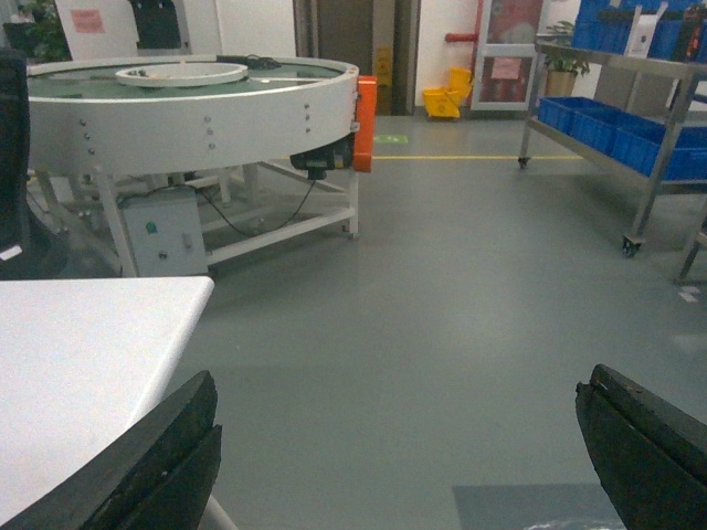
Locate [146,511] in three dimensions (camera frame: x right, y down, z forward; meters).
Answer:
(-0.036, 0.039, 0.073)

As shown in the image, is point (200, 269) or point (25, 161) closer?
point (25, 161)

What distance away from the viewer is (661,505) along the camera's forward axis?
0.079m

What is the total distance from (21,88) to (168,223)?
633 mm

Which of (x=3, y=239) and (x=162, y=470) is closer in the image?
(x=162, y=470)

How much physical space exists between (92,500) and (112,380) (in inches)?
17.89

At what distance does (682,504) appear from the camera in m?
0.074

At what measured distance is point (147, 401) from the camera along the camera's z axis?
43.2cm

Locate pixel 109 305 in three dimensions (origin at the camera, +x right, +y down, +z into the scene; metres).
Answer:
(-0.325, 0.038, 0.568)

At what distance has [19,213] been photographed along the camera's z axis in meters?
1.195

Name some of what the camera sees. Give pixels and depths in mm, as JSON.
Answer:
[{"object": "white table", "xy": [77, 364], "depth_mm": 473}]

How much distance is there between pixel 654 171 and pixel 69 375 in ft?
8.060

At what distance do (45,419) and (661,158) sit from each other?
2477mm

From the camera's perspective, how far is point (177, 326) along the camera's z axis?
53.1 cm

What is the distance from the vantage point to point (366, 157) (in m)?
2.094

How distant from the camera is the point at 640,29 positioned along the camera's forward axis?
2.347 m

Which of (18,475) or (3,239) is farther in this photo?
(3,239)

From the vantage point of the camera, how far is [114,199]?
5.147 feet
